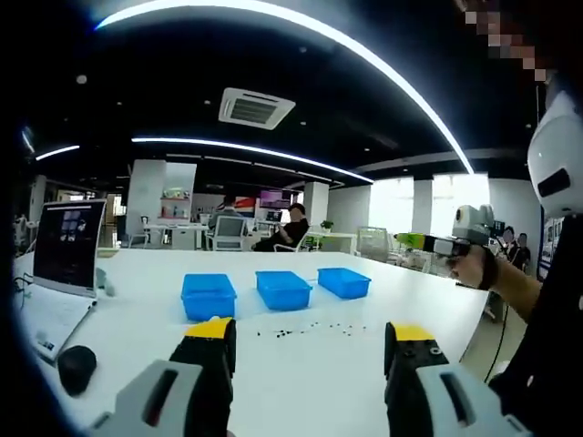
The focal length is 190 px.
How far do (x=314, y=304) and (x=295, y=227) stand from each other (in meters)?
2.095

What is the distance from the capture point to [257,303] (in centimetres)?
45.6

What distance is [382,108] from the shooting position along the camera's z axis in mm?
2033

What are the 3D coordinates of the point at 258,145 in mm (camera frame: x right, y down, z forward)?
(-982, -1865, 3588)

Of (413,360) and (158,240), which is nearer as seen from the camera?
(413,360)

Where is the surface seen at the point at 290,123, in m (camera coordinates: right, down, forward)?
(-0.251, -1.806, 2.721)

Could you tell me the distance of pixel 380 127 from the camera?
254.7 cm

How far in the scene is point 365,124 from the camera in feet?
8.269

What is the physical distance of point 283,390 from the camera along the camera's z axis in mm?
187

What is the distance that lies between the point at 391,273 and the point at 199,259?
0.936 meters

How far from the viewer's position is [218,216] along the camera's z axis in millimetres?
2520

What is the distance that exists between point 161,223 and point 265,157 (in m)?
2.819

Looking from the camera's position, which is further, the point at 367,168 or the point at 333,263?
the point at 367,168

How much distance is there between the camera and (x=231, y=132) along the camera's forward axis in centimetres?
297.7

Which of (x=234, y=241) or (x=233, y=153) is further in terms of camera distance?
(x=233, y=153)

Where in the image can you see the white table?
(136, 319)

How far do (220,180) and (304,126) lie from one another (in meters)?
3.046

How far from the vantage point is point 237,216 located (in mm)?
2741
